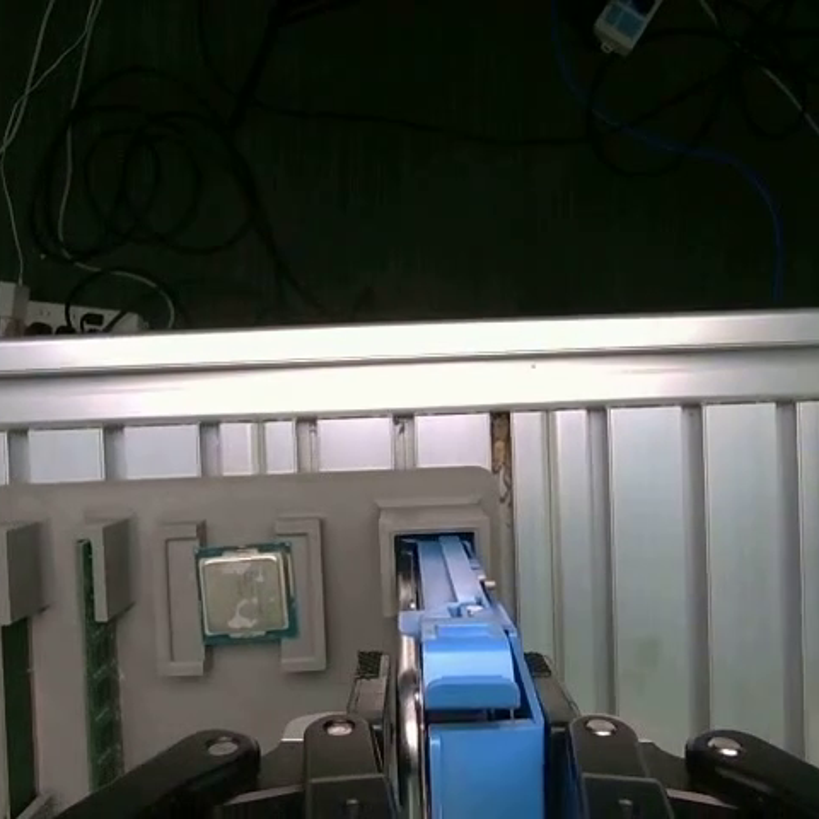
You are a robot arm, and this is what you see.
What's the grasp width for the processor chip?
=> Probably around 36 millimetres.
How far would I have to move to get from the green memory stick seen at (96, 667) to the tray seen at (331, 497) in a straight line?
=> Approximately 107 millimetres.
